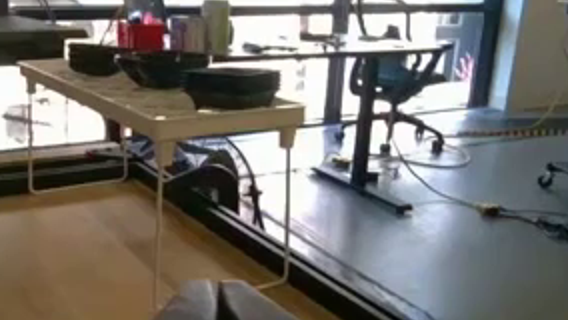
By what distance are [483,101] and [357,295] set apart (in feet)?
15.072

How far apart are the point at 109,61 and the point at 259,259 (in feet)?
0.847

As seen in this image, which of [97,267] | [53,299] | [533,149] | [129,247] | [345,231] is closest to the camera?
[53,299]

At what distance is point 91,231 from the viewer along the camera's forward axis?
63.9 cm

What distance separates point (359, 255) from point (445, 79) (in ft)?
6.005

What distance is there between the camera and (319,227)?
3021 mm

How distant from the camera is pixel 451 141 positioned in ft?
14.869

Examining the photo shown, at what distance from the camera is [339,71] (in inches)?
158.21

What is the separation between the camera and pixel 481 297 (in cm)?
247.3

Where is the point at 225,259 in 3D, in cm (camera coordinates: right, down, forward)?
(-5.6, 9.2, 60.3)

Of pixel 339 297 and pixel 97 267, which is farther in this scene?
pixel 97 267

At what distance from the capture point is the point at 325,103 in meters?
4.062

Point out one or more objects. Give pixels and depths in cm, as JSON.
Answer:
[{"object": "plates", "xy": [233, 87], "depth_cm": 52.1}]

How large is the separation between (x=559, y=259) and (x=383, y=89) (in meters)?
1.395

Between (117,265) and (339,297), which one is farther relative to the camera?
(117,265)

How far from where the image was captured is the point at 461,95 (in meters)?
4.829

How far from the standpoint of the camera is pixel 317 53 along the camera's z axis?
334.1cm

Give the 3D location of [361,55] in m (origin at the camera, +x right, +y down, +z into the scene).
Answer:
(0.361, -0.518, 3.411)
